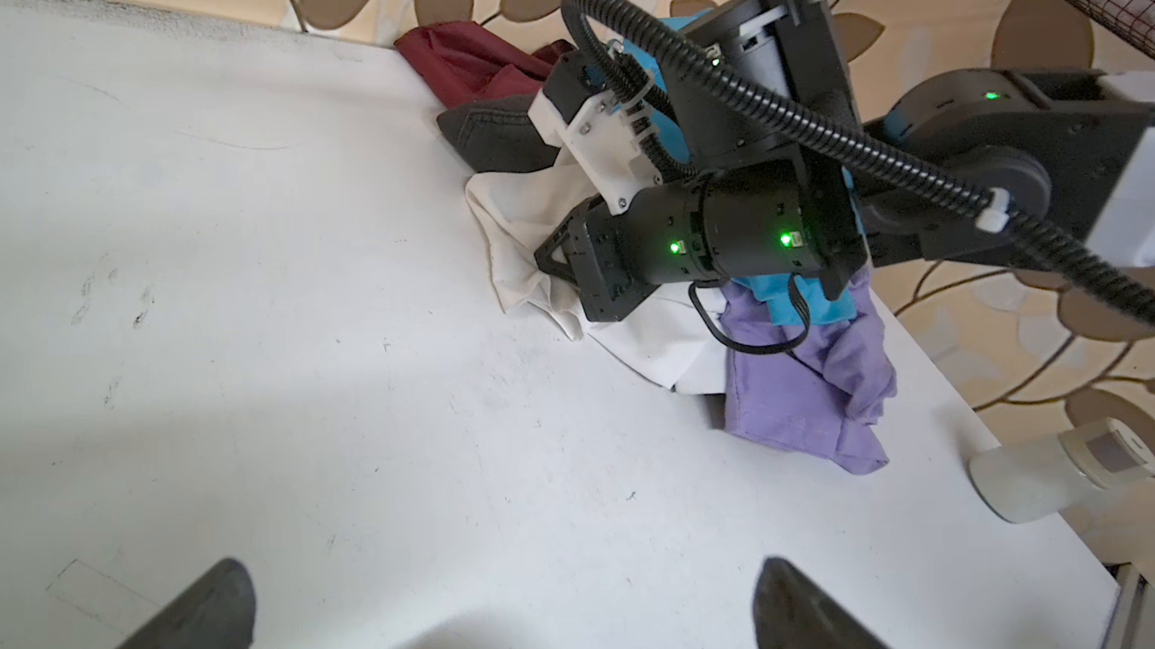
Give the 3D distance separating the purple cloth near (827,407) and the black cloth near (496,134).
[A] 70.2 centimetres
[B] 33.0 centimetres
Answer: B
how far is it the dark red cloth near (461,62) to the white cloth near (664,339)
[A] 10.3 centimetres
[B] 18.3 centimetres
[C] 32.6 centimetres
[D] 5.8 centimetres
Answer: C
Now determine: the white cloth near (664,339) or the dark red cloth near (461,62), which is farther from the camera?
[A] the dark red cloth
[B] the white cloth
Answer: A
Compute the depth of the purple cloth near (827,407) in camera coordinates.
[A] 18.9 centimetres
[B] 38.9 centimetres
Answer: B
